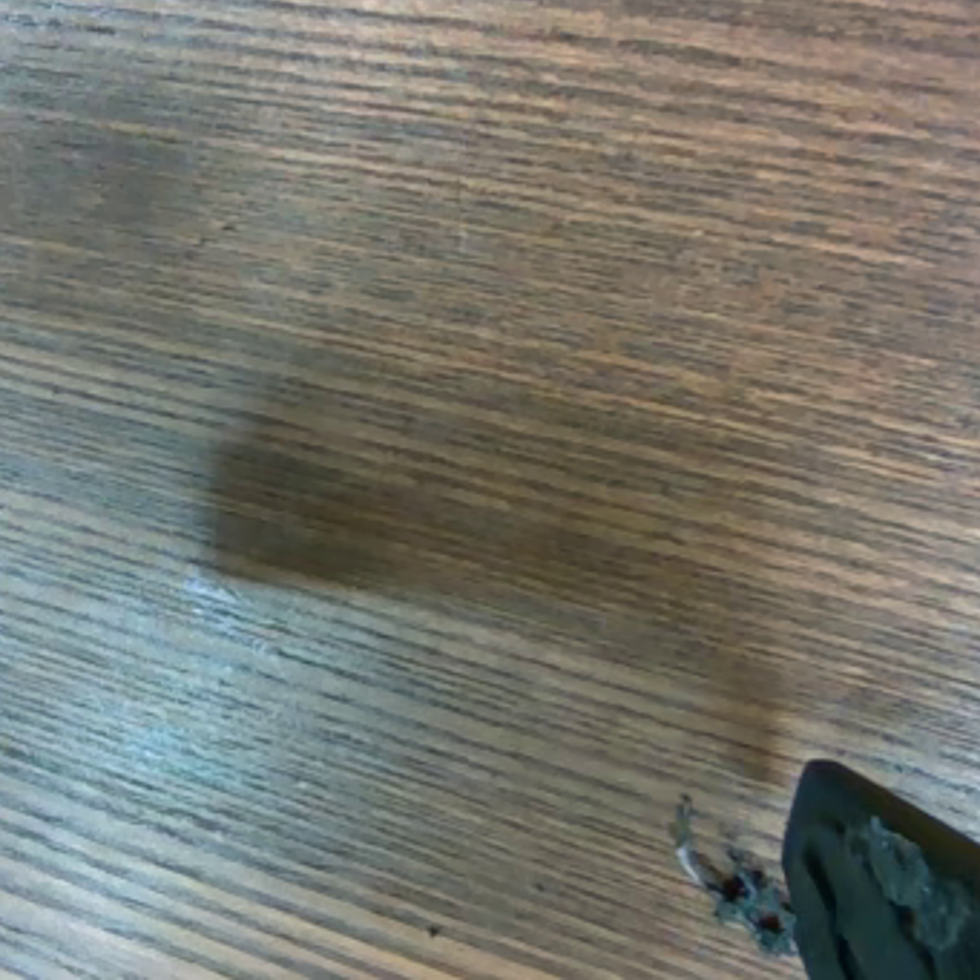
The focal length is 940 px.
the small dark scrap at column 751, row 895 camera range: 10.7 centimeters.
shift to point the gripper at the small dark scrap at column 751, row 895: Right: 4.5 centimeters; down: 1.9 centimeters.
